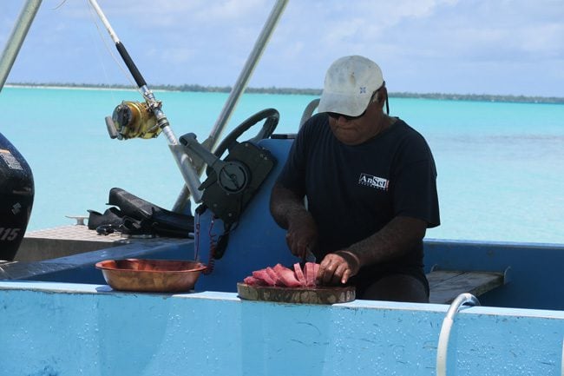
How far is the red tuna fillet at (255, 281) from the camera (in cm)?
487.9
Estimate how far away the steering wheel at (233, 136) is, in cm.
729.9
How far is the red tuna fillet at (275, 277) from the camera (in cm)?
481.7
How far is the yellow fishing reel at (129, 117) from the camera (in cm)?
800.1
